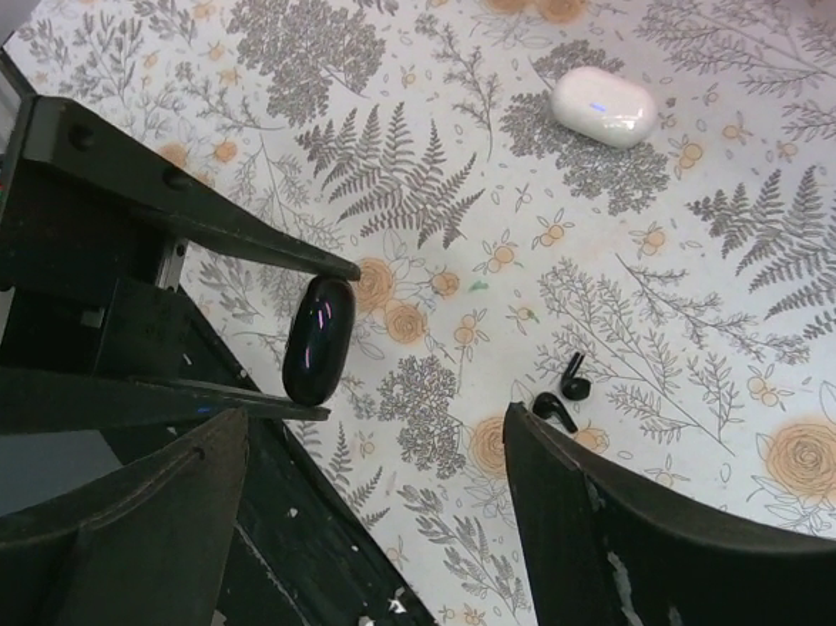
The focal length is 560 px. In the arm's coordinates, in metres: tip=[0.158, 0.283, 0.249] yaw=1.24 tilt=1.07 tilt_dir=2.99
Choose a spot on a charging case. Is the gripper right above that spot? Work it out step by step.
Charging case: at (600, 105)
Where the gripper would land: (490, 432)
Error right in the picture ~ 0.078 m
Error up in the picture ~ 0.201 m
Picture right, in the arm's axes = (cos(yaw), sin(yaw)) = (cos(1.24), sin(1.24)) = (0.325, 0.946)
Picture up, in the arm's axes = (-sin(yaw), cos(yaw)) = (-0.946, 0.325)
Move = error right * picture right + error up * picture up = 0.078 * (0.325, 0.946) + 0.201 * (-0.946, 0.325) = (-0.165, 0.139) m
New position = tip + move = (0.158, 0.283) + (-0.165, 0.139) = (-0.007, 0.422) m
Distance to move = sqrt((-0.165)**2 + 0.139**2) = 0.216 m
Lined up (within 0.02 m)? 0.216 >= 0.02, so no
